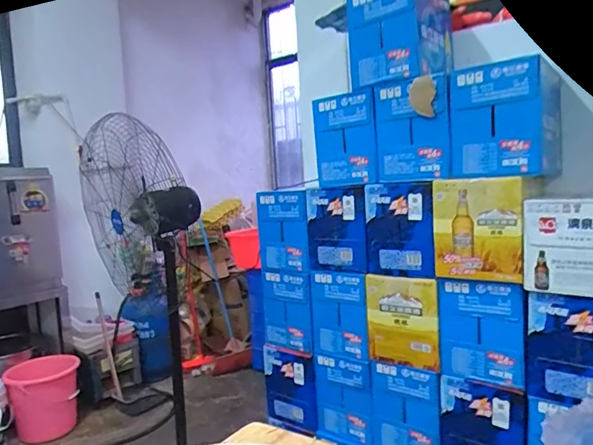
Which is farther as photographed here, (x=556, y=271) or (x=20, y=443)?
(x=20, y=443)

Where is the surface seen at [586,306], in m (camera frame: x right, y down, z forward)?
(0.701, 0.202, 1.105)

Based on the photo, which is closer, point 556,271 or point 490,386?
point 556,271

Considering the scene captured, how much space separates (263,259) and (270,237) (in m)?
0.126

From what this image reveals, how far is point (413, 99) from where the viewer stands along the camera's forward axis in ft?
4.304

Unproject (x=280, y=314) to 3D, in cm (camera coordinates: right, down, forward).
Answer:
(-5.9, 34.4, 170.8)

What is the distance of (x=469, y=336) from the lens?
128.3cm

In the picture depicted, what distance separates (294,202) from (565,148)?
858 millimetres

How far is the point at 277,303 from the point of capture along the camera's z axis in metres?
1.716

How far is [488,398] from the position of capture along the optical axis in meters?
1.258

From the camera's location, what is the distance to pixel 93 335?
265.0 cm

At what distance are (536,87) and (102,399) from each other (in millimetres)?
2583

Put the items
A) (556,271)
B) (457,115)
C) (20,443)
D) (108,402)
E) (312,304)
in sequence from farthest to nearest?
(108,402)
(20,443)
(312,304)
(457,115)
(556,271)

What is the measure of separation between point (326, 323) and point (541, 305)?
2.257 feet

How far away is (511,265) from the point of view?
1.181 metres

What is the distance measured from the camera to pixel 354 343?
151.8cm

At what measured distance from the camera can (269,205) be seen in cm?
165.4

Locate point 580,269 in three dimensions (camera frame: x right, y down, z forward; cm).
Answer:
(67.7, 11.3, 109.2)

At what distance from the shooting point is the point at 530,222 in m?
1.135

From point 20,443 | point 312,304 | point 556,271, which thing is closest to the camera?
point 556,271

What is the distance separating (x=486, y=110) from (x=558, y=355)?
0.651 metres

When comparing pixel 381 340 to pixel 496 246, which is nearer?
pixel 496 246

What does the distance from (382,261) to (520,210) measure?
43.3 centimetres
